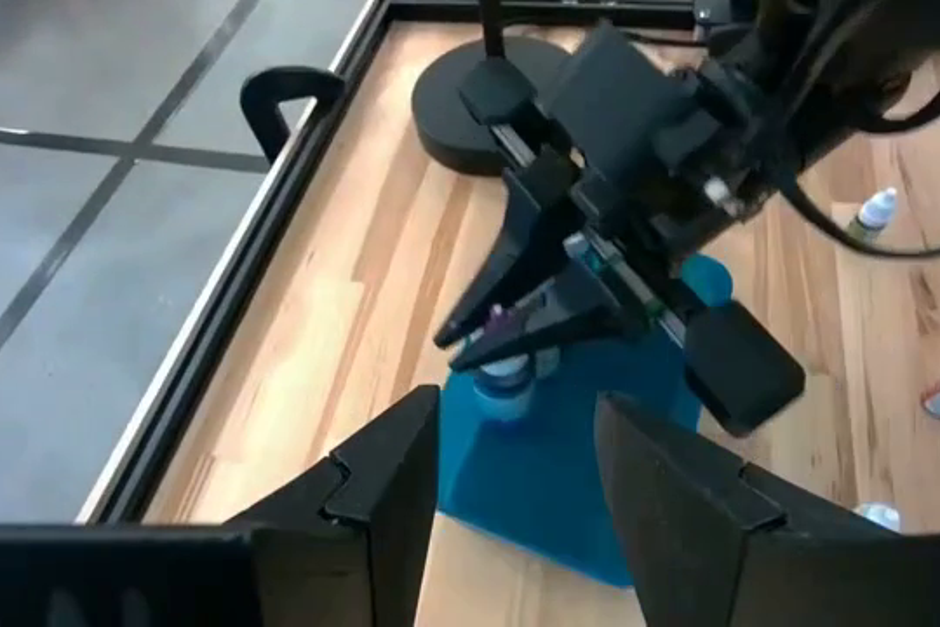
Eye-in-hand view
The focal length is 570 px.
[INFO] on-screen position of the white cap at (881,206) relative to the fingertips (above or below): above
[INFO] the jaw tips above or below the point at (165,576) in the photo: above
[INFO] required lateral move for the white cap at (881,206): right
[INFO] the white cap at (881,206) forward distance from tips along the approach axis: 0.264 metres
